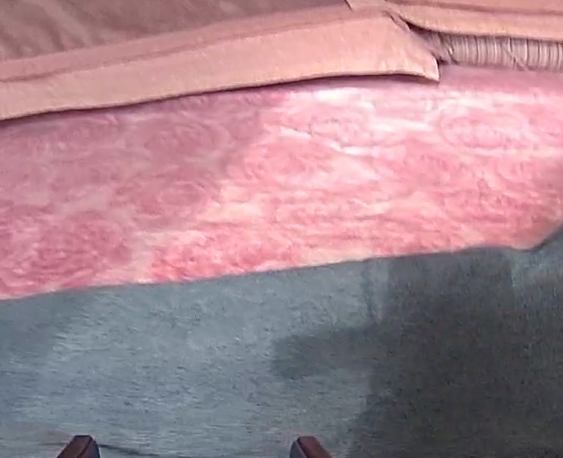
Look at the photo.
Query: The spot at pixel column 59, row 154 — depth?
Result: 71.6 cm.
Query: Give me the depth of the pink flowered bed near column 291, row 185.
Result: 60.8 cm.
Query: How much distance separates the camera from the spot at pixel column 125, row 40?
Result: 79.2 cm.
Query: What distance separates the spot at pixel column 189, row 20 from the camera?
Result: 81.1 cm.
